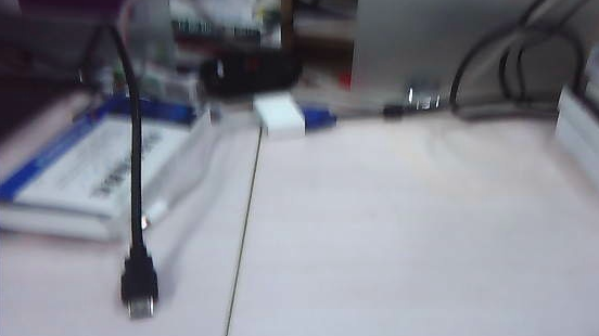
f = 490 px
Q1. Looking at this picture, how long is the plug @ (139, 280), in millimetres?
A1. 44

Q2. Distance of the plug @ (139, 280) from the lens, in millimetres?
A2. 293

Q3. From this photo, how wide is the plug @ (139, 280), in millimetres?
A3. 19

